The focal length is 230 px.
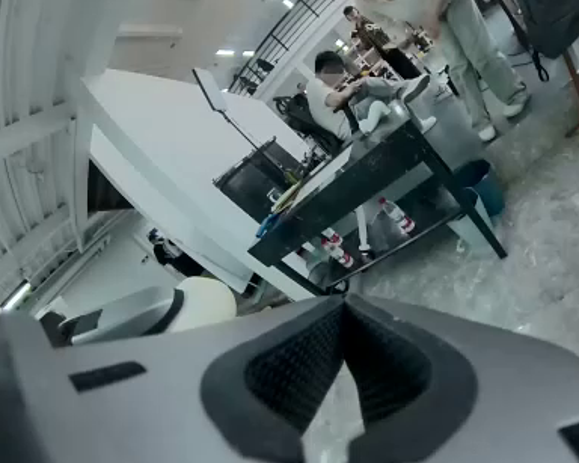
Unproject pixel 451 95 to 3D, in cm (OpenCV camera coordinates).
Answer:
(161.0, -134.6, 164.7)

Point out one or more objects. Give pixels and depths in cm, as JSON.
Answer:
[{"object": "soap", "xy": [205, 303], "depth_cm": 15.3}]

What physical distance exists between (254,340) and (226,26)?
26.216ft

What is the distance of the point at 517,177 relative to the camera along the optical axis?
92.8 cm

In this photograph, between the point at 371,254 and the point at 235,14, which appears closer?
the point at 371,254

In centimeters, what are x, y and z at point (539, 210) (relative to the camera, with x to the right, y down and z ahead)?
(126.0, -4.1, 74.0)

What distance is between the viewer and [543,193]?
73.8 cm

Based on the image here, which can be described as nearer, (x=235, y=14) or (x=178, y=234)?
(x=178, y=234)

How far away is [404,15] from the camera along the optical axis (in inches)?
28.13

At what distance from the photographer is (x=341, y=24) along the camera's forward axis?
4385 millimetres

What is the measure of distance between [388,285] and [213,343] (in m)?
1.611

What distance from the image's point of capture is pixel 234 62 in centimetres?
601.7

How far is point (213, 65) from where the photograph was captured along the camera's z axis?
5.969 m

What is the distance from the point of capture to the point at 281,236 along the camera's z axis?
3.684ft

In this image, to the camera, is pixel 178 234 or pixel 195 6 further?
pixel 195 6

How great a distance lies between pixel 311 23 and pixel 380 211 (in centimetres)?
618.3

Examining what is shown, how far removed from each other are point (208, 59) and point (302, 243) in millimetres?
7487

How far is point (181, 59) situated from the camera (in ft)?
18.308
